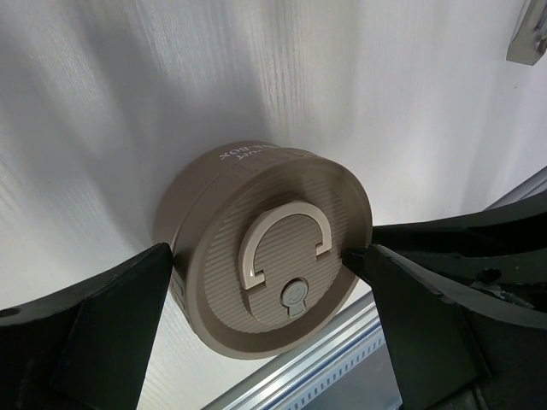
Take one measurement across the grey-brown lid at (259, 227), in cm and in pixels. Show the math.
Actual span ~ 11.9 cm
Opposite edges: (214, 150), (318, 328)
Span in the image = sqrt((318 - 214)**2 + (328 - 150)**2) = 206 px
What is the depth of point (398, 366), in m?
0.113
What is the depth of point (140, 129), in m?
0.169
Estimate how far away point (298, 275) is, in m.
0.178
